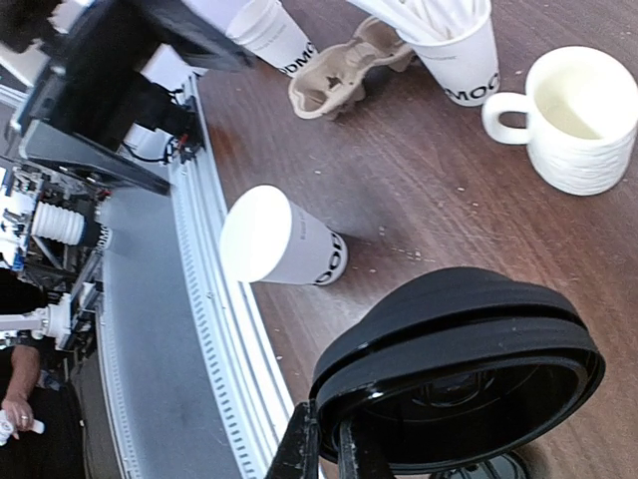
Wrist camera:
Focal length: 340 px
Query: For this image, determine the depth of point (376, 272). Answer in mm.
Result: 336 mm
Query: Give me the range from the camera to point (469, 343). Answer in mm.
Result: 63 mm
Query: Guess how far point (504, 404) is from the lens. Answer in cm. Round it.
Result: 11 cm
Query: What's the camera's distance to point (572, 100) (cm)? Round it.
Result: 23 cm
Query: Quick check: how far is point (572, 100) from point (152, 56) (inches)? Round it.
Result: 13 in
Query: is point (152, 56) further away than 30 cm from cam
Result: No
